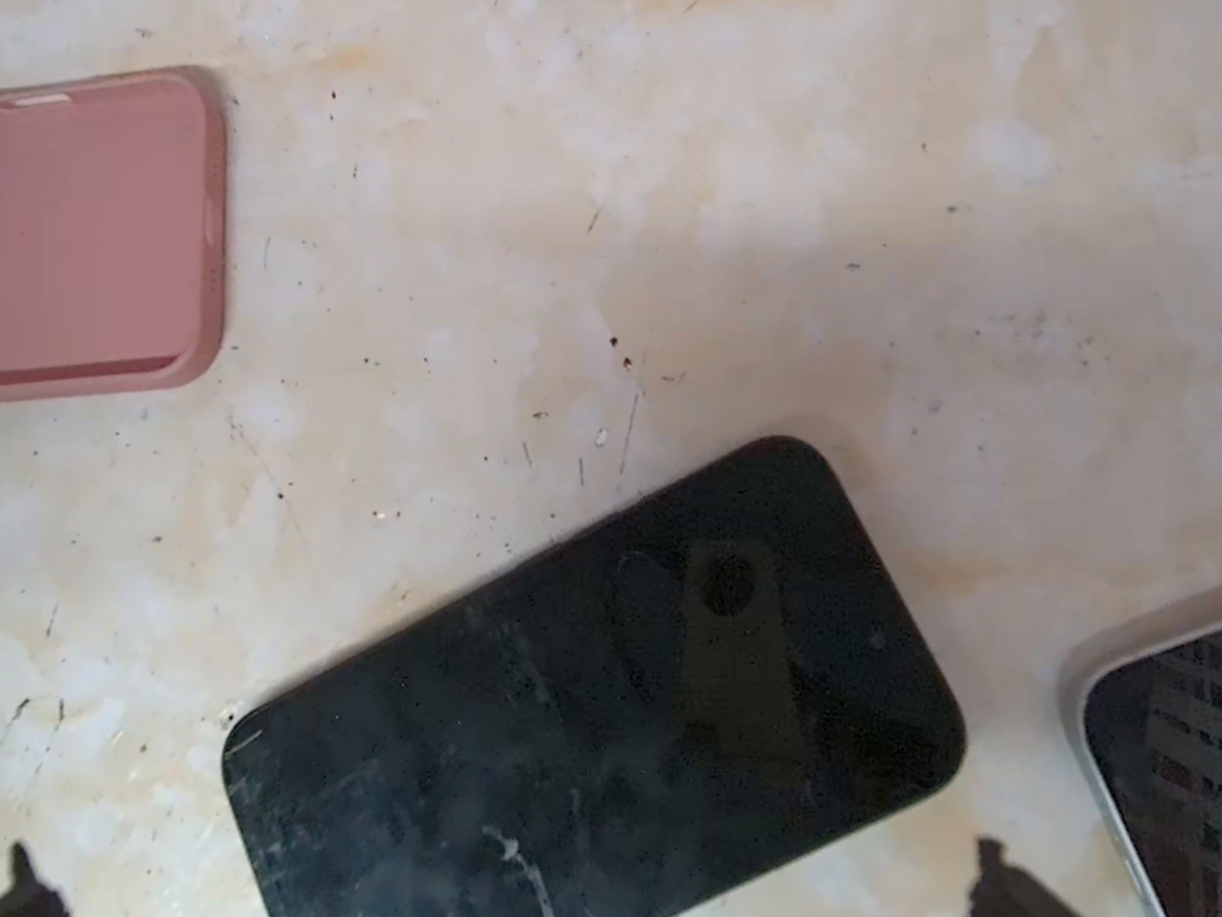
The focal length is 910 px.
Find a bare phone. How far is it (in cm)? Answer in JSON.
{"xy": [591, 739], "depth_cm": 18.8}
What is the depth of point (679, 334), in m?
0.203
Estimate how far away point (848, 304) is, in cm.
19.7
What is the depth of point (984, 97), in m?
0.196
